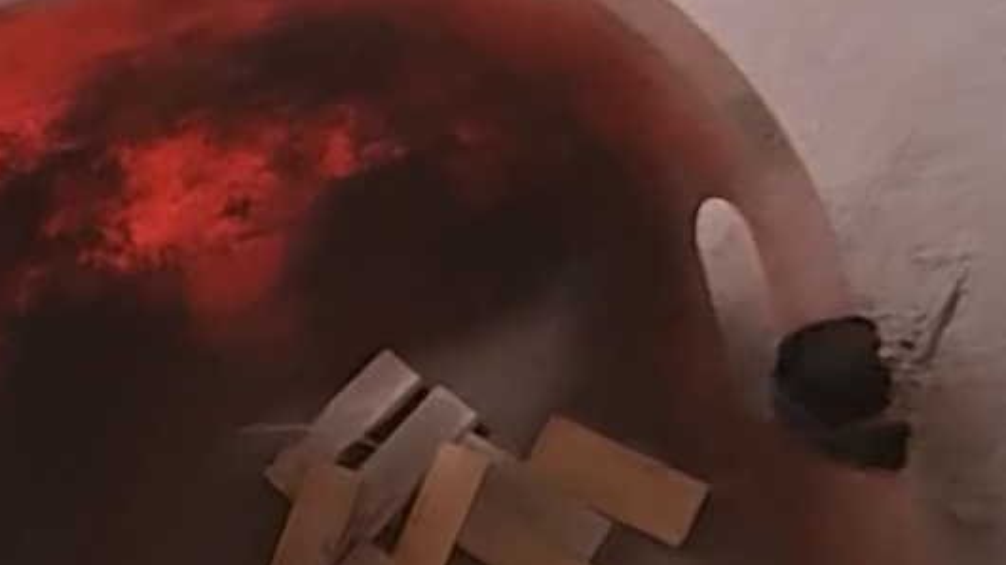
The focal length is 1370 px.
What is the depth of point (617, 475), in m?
0.542
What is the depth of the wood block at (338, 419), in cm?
57.1
